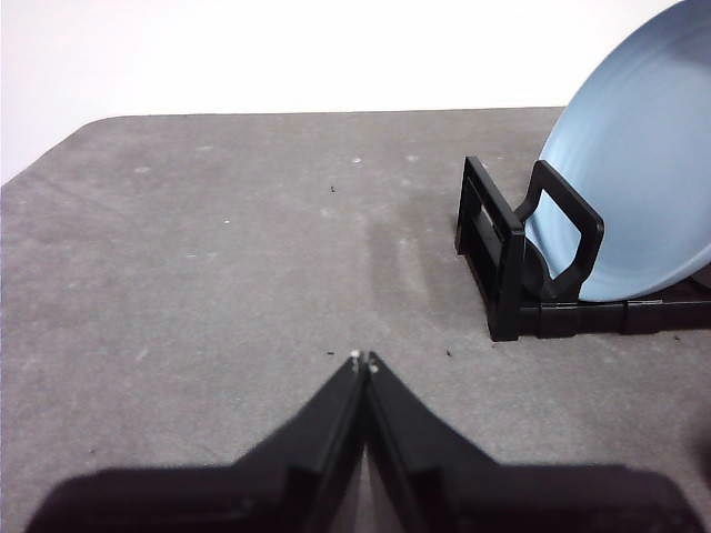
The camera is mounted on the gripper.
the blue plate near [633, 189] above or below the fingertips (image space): Above.
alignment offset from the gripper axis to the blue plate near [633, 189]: Right: 0.184 m; up: 0.000 m.
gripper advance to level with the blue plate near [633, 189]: 0.228 m.
